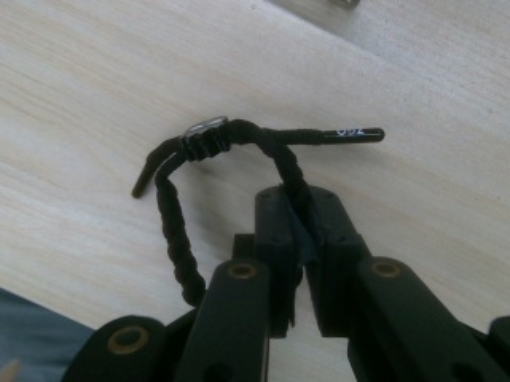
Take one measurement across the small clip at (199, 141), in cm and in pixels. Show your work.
Actual span ≈ 1.2 cm
Opposite edges: (182, 147), (224, 133)
Span in pixels = √((224 − 182)² + (147 − 133)²) = 44 px
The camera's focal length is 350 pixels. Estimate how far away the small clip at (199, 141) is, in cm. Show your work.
Distance from the camera = focal length × actual span ÷ span in pixels = 350 × 1.2 ÷ 44 = 9.5 cm
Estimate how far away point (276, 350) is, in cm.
14.3
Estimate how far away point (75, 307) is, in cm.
14.3
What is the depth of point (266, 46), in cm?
11.7
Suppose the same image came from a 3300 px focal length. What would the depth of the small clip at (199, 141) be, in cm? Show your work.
Distance from the camera = focal length × actual span ÷ span in pixels = 3300 × 1.2 ÷ 44 = 90.0 cm
